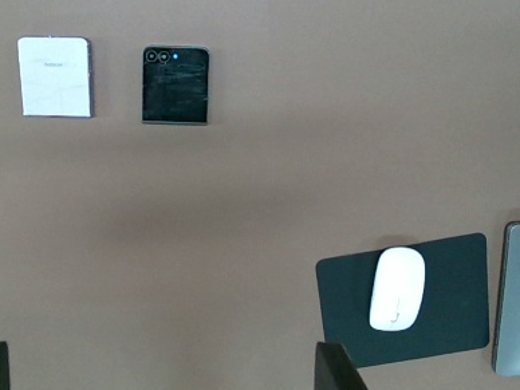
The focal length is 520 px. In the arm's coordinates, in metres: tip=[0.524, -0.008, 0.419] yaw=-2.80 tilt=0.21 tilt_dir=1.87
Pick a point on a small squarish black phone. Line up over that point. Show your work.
Small squarish black phone: at (174, 71)
Spot straight below the gripper: (189, 100)
Gap right in the picture ~ -0.015 m
Gap up in the picture ~ 0.032 m
Picture right, in the arm's axes = (cos(yaw), sin(yaw)) = (cos(-2.80), sin(-2.80)) = (-0.942, -0.335)
Picture up, in the arm's axes = (-sin(yaw), cos(yaw)) = (0.335, -0.942)
Move = gap right * picture right + gap up * picture up = -0.015 * (-0.942, -0.335) + 0.032 * (0.335, -0.942) = (0.025, -0.025) m
Target = tip + move = (0.524, -0.008) + (0.025, -0.025) = (0.549, -0.033) m
Length of the move = sqrt(0.025**2 + (-0.025)**2) = 0.035 m
Lined up before the move (within 0.02 m)? 0.035 >= 0.02, so no
